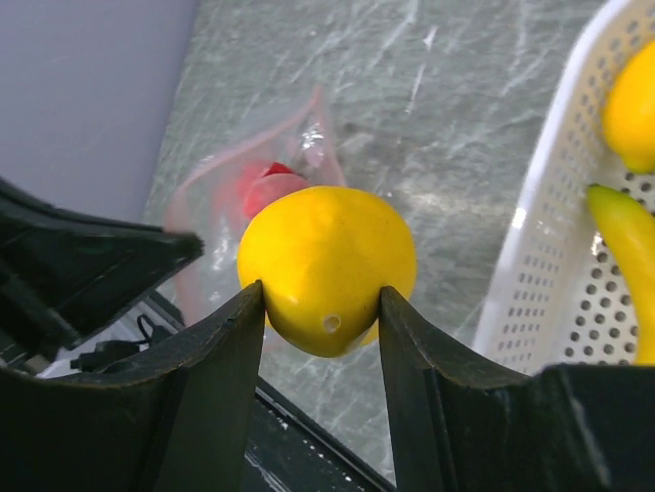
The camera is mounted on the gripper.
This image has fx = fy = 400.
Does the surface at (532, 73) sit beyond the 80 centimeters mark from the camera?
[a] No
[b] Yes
[a]
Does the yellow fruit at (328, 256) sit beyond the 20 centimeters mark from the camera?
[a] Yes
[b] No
[b]
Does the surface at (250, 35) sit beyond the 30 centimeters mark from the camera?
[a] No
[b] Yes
[b]
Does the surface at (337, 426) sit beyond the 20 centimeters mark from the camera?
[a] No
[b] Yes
[b]
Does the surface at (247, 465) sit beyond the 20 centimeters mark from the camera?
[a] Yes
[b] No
[a]
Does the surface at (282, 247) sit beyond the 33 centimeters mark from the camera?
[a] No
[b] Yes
[a]
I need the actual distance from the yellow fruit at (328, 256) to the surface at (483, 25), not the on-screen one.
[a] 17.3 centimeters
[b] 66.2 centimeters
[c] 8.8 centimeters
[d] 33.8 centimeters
[d]
